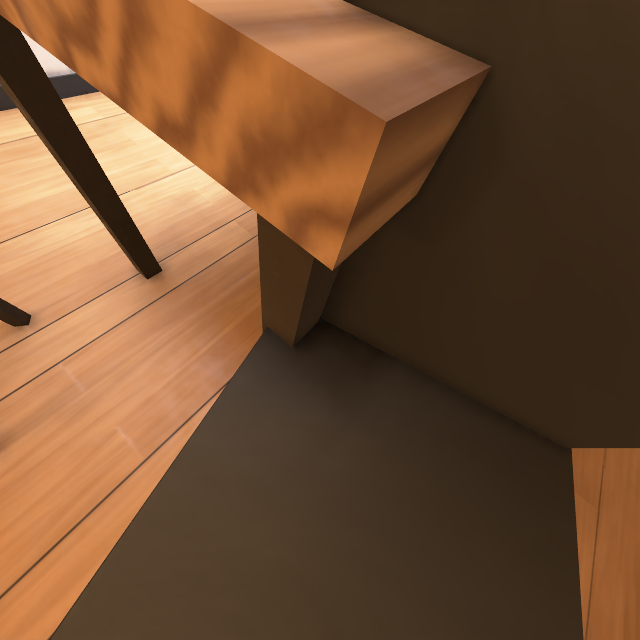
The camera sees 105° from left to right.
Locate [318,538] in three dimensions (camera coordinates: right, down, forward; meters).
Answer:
(-0.002, 0.232, 0.261)

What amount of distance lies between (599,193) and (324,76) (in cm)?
16.6

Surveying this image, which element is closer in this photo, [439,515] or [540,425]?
[439,515]

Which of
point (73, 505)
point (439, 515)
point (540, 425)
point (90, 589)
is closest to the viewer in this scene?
point (90, 589)

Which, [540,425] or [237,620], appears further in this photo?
[540,425]

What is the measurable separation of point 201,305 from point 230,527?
748mm

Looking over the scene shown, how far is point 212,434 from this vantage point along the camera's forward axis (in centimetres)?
28.6

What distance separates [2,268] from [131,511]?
88.1 cm

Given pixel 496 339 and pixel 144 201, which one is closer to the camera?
pixel 496 339

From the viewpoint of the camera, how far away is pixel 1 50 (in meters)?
0.383

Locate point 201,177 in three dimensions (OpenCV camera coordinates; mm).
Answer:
(-561, -675, 1166)

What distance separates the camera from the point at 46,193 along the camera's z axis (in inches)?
37.98

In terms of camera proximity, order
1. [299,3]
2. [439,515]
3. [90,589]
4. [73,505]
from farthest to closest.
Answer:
1. [73,505]
2. [439,515]
3. [90,589]
4. [299,3]

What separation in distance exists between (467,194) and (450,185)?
1.3 cm

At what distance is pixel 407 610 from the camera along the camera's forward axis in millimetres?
248

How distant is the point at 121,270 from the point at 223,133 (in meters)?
1.008

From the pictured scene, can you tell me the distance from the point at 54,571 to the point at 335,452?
73.8 centimetres

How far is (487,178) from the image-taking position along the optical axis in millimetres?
155

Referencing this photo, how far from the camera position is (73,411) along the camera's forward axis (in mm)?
664

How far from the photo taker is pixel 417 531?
0.280 meters

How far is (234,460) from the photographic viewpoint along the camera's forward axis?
10.98 inches

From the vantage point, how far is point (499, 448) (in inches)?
13.46

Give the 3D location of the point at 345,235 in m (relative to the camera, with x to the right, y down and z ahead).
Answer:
(0.012, -0.038, 0.112)
